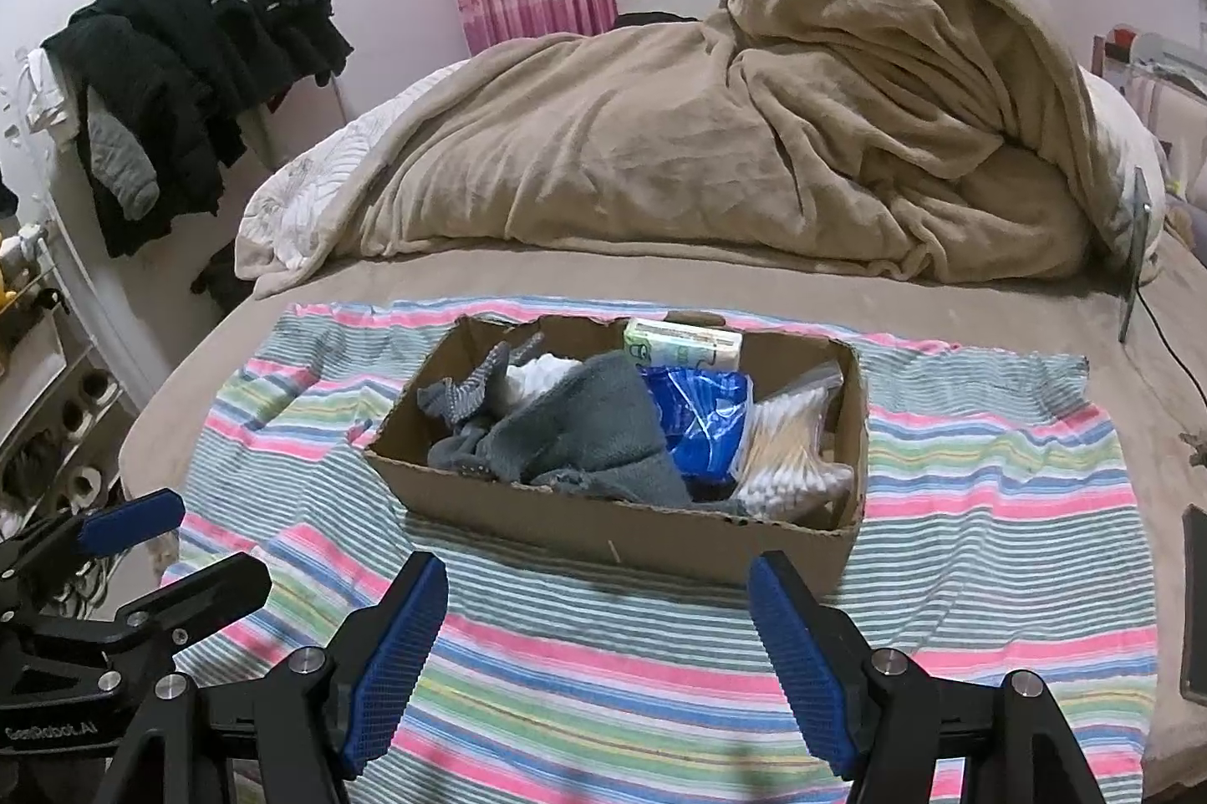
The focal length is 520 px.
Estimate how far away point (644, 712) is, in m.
0.228
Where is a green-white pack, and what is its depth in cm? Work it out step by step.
Position in the image: (680, 346)
Opposite edges: (623, 341), (741, 351)
Apparent size = sqrt((741 - 623)^2 + (351 - 341)^2) = 118 px
True size ≈ 6.4 cm
Distance from the camera = focal length * true size / apparent size = 520 * 6.4 / 118 = 28.2 cm
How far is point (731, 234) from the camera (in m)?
0.498
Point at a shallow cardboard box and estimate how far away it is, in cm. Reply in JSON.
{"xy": [605, 535], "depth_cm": 24.1}
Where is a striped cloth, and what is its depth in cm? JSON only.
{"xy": [605, 675], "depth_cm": 24.1}
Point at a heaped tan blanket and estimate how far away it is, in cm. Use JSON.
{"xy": [732, 150], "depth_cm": 45.3}
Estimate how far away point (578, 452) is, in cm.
23.9
